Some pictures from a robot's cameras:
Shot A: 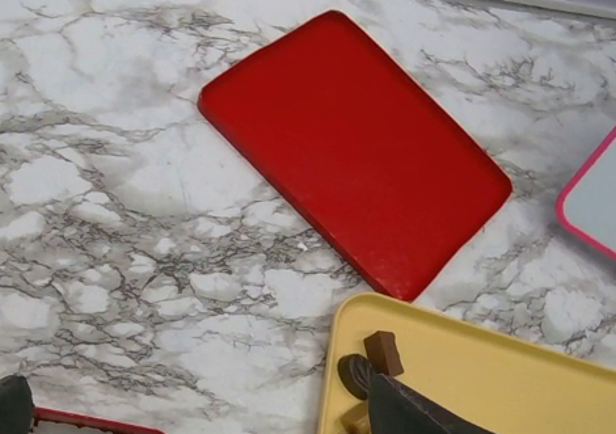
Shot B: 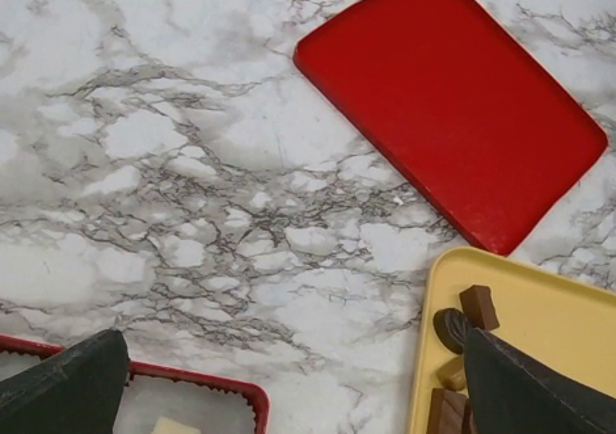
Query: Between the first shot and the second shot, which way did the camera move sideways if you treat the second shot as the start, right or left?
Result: right
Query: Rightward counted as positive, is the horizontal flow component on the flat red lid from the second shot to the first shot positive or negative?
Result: negative
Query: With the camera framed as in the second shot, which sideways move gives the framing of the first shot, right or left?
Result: right
